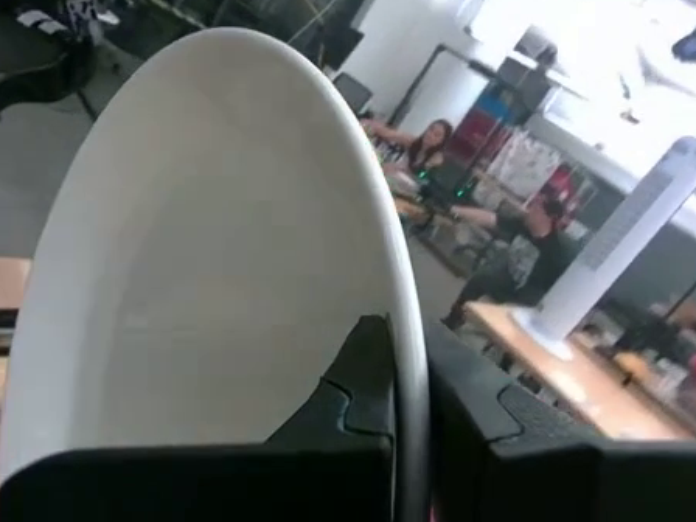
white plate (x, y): (210, 272)
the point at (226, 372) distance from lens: 16.0 cm
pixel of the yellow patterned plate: no yellow patterned plate in this image
